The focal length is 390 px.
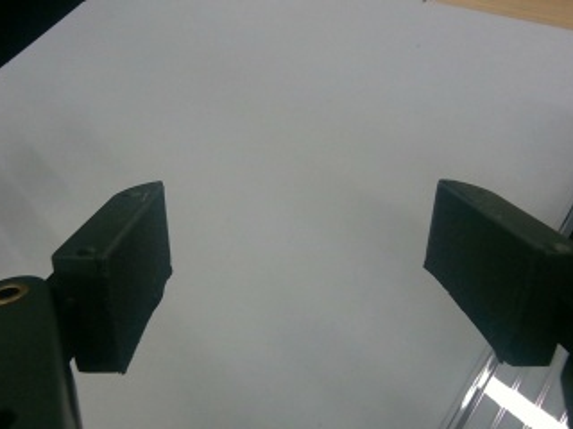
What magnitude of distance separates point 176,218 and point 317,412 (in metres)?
0.157

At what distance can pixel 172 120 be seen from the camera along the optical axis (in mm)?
331

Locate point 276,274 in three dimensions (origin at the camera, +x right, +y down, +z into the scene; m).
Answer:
(-0.006, 0.036, 0.236)

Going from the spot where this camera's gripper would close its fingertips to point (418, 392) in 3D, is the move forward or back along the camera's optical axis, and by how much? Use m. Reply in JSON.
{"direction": "forward", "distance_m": 0.074}

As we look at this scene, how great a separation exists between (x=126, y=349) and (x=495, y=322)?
7.5cm

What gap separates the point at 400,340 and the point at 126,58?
378 millimetres

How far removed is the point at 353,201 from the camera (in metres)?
0.250

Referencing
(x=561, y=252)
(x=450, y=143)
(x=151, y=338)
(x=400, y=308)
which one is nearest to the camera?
(x=561, y=252)

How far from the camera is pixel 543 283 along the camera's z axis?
73 millimetres

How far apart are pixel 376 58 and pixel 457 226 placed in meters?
0.253

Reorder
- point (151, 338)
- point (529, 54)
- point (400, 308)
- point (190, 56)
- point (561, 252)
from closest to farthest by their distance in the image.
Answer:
point (561, 252) < point (400, 308) < point (151, 338) < point (529, 54) < point (190, 56)

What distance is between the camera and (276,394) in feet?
0.661

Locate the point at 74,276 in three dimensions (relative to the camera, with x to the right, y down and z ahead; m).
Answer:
(-0.037, 0.011, 0.067)

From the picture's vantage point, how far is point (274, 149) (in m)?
0.287

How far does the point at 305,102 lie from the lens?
30.4 cm

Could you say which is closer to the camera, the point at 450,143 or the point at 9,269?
the point at 450,143

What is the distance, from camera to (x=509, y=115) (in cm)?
25.5

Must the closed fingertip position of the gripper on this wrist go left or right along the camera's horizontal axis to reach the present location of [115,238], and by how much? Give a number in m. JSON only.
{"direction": "left", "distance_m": 0.037}

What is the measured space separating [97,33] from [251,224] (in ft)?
1.132

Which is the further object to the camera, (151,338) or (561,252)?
(151,338)

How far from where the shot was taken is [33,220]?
0.312 metres

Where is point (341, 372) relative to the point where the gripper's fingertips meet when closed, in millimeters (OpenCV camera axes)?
(23, 74, 87)

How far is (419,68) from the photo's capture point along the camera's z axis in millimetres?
295

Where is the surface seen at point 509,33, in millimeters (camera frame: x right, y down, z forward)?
(165, -134, 292)

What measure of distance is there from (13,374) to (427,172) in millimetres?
238

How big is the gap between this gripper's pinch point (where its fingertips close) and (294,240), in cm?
13.3

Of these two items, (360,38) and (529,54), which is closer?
(529,54)
